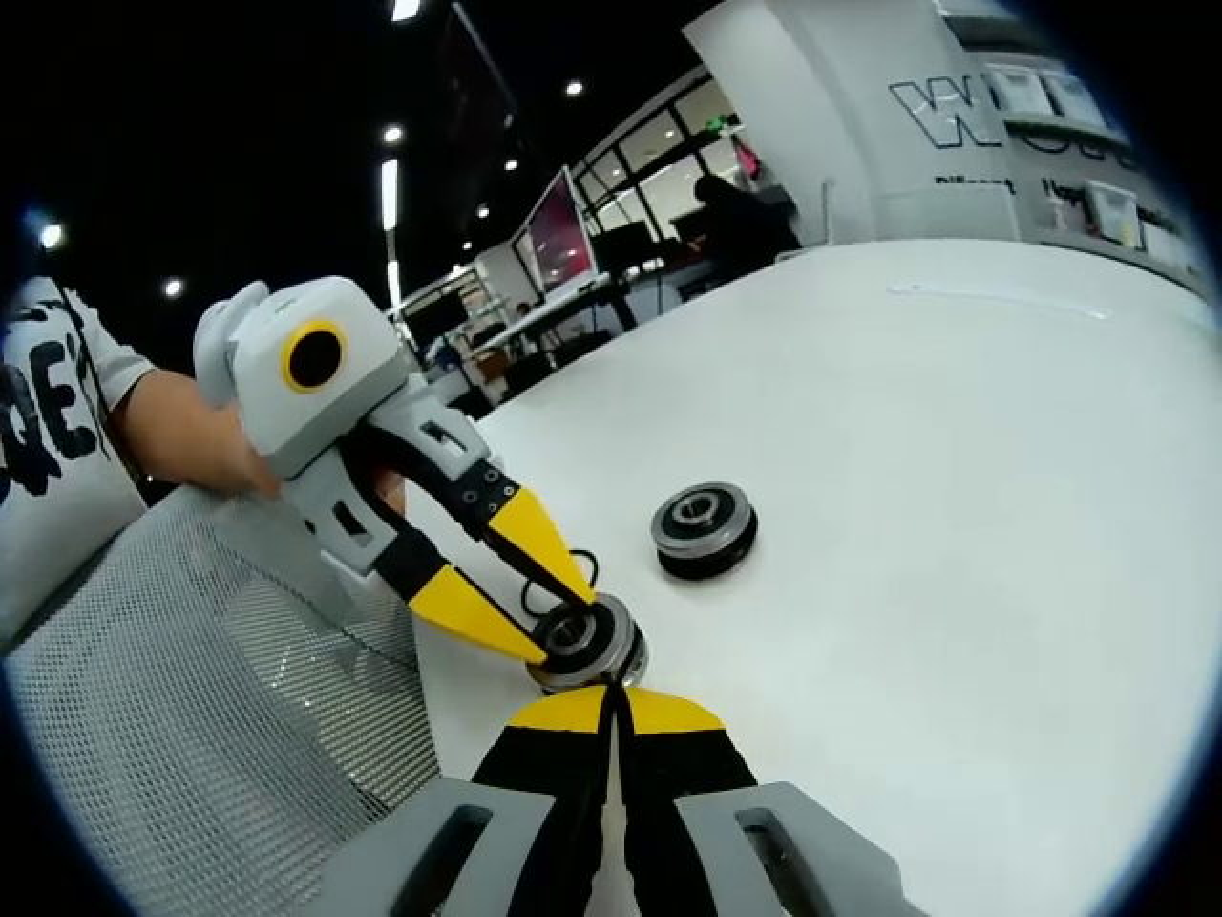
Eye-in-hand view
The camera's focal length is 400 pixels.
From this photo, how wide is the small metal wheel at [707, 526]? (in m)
0.04 meters
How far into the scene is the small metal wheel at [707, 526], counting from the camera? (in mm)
About 151 millimeters from the camera.
